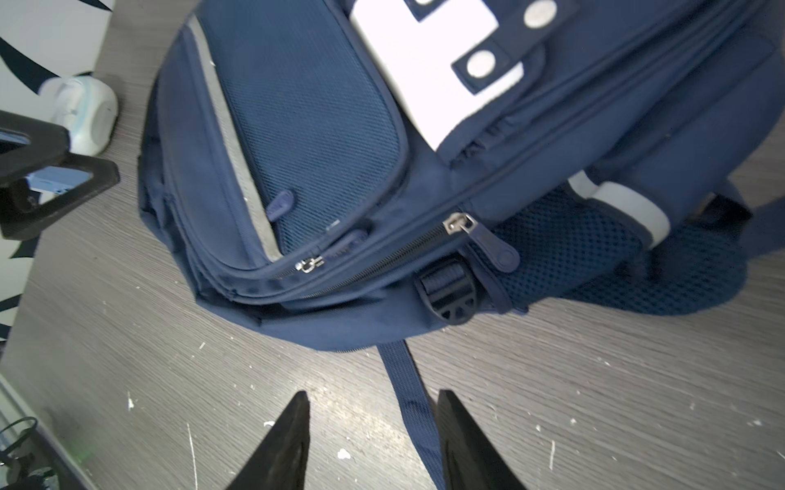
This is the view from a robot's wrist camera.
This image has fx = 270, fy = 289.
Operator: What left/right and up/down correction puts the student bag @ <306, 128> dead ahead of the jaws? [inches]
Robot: left by 1.7 in, up by 2.8 in
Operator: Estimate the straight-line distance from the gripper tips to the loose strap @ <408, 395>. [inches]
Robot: 5.4 in
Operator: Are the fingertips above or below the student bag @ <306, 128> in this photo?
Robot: below
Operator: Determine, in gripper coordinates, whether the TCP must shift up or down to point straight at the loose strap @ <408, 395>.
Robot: down
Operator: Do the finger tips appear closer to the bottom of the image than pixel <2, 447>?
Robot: no
